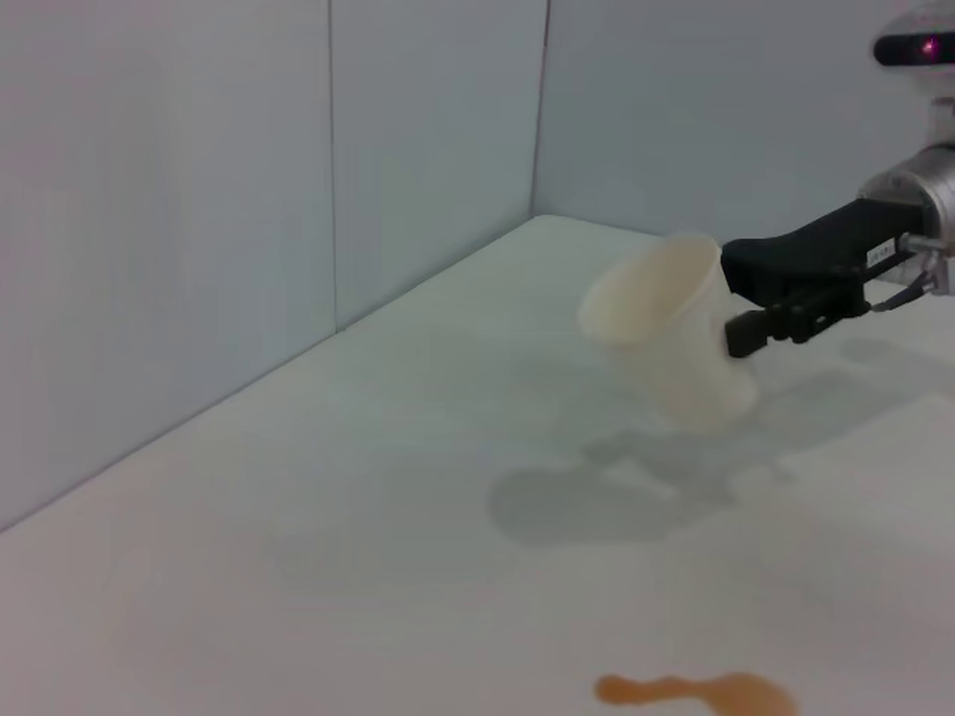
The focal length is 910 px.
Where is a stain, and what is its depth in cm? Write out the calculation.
Location: (737, 694)
Opposite edges: (596, 694), (788, 694)
Size in the image = 788 - 596 = 192 px
True size ≈ 8.8 cm
Distance from the camera = focal length · true size / size in the image = 910 · 8.8 / 192 = 41.7 cm
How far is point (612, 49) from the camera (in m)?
0.912
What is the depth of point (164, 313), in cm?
54.2
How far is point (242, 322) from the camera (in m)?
0.608
